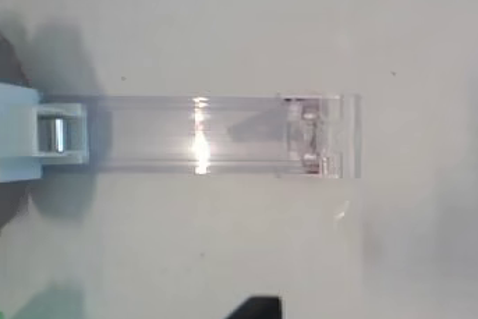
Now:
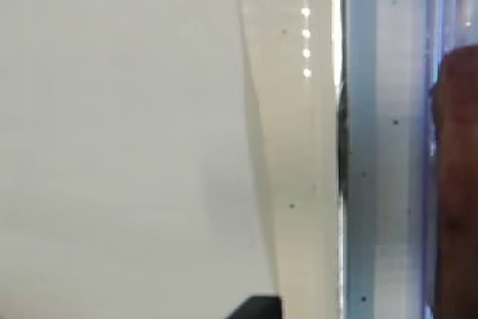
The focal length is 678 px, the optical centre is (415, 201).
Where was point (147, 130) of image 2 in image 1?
out of view
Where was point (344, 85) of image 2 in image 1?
out of view
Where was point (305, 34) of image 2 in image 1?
out of view
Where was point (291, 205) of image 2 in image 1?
out of view
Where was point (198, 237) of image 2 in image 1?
out of view
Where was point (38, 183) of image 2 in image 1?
out of view
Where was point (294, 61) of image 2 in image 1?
out of view
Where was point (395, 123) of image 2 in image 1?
out of view
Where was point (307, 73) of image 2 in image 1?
out of view
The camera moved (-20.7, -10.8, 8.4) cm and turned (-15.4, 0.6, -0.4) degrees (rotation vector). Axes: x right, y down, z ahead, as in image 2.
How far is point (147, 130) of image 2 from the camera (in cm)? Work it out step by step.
Same point in image 1: out of view, so can't triangulate
Estimated depth ≈ 18.5 cm
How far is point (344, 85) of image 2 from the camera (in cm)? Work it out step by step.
Same point in image 1: out of view, so can't triangulate
Estimated depth ≈ 18.6 cm
